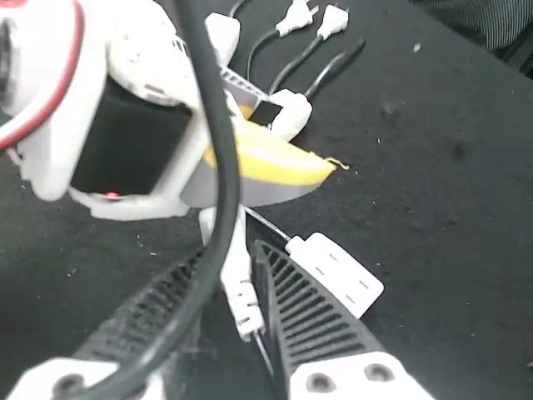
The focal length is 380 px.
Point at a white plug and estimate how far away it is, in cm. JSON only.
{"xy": [348, 281], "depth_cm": 20.5}
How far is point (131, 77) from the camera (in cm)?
8.6
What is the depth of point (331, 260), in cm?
21.1
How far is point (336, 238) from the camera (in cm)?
24.1
